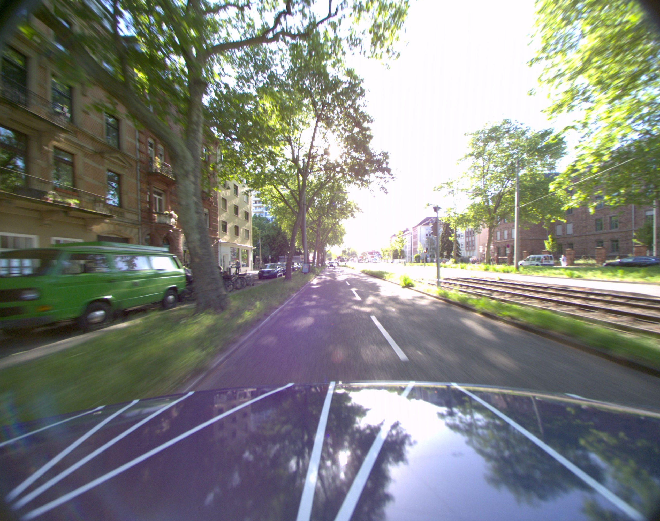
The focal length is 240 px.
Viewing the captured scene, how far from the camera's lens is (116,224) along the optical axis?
14.7 m

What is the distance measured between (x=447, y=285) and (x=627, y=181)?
17.6 meters

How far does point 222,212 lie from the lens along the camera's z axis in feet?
95.5

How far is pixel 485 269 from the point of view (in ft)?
96.5

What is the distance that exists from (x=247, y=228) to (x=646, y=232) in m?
53.3

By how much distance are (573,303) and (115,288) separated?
1433 centimetres

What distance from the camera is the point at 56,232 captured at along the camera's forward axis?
1162 centimetres

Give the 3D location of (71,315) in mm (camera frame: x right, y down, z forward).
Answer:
(-5156, 1100, 4766)

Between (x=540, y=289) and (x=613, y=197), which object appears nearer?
(x=540, y=289)

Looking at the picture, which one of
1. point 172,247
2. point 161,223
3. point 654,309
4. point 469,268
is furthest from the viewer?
point 469,268

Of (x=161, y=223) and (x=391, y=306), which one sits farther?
(x=161, y=223)

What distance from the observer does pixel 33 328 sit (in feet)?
13.7

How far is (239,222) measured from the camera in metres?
34.1

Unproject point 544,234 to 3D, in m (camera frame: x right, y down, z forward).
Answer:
(45.03, -5.33, 48.85)

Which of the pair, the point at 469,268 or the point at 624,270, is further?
the point at 469,268

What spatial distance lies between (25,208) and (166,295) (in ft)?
28.9

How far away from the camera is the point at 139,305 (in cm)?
649

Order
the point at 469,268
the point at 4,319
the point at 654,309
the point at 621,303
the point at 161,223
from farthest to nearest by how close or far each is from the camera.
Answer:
the point at 469,268 → the point at 161,223 → the point at 621,303 → the point at 654,309 → the point at 4,319

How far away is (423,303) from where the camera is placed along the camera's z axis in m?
8.79

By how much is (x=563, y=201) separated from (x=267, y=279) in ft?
135

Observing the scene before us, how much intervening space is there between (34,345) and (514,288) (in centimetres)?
1836

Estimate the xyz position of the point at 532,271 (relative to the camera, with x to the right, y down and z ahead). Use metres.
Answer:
(19.39, 1.10, 22.24)

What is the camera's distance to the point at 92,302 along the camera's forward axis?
518cm
